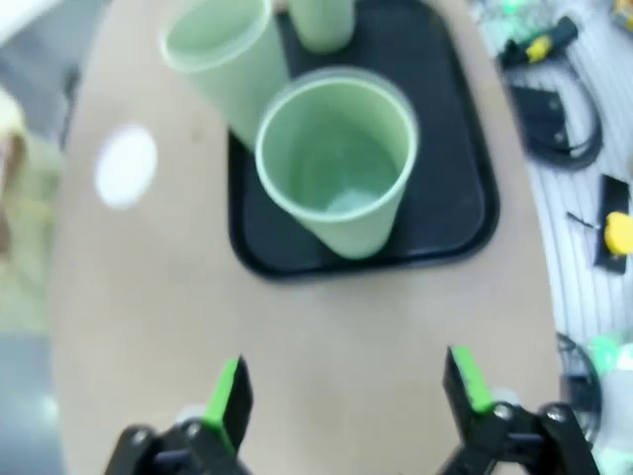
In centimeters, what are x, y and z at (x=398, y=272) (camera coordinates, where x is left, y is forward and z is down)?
(-7.2, 33.6, 1.5)

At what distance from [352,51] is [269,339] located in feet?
1.113

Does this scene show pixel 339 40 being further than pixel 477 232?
Yes

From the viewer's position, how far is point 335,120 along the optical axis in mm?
234

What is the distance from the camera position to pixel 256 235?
0.359 metres

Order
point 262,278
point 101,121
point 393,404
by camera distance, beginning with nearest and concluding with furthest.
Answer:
point 393,404 < point 262,278 < point 101,121

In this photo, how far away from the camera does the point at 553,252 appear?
45.5cm

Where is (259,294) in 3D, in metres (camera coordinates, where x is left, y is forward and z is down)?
(0.063, 0.350, 0.038)

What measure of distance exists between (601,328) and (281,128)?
1.696ft

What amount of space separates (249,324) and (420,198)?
0.210 metres

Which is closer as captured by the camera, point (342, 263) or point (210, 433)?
point (210, 433)

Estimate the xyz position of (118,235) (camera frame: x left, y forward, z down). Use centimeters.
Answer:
(24.9, 38.8, -2.6)

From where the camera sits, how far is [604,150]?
459 mm

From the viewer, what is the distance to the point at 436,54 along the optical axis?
36.5 centimetres

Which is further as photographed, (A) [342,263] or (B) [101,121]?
(B) [101,121]

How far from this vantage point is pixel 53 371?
0.371 m

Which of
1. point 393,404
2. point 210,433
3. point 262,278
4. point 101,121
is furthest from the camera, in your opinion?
point 101,121

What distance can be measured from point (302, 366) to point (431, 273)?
0.153 metres

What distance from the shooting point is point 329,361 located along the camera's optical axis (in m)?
0.329

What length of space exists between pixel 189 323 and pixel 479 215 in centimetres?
31.6

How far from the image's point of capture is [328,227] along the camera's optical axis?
19.5cm

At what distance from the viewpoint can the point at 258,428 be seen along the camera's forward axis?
32.5cm

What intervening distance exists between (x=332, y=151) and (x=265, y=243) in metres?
0.120
